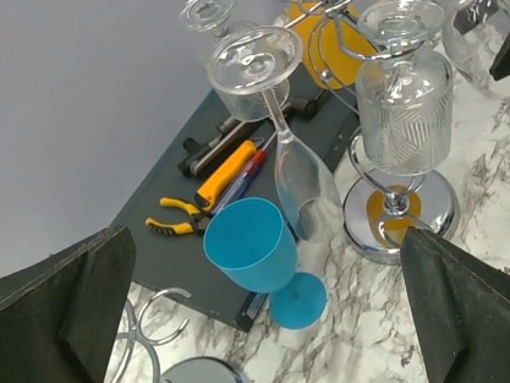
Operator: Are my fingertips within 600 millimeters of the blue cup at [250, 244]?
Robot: yes
